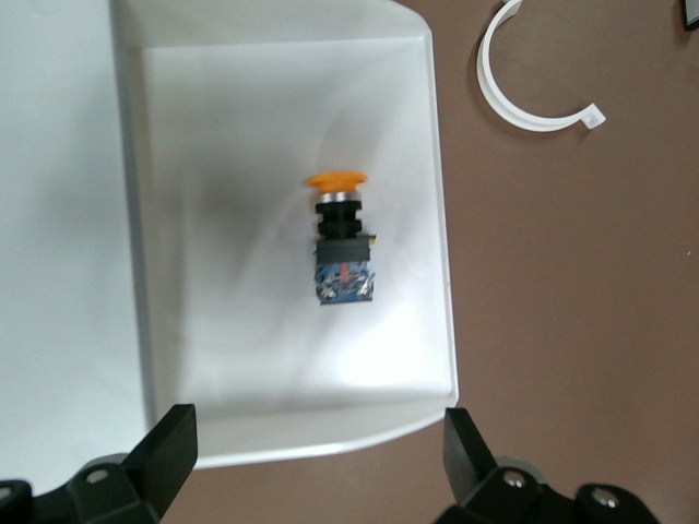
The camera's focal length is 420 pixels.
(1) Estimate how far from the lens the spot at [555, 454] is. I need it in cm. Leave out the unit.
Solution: 50.4
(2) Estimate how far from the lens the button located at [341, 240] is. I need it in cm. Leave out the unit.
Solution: 25.8
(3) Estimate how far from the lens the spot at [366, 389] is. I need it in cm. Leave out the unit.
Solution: 28.3
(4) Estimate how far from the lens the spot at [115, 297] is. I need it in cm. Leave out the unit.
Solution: 20.6
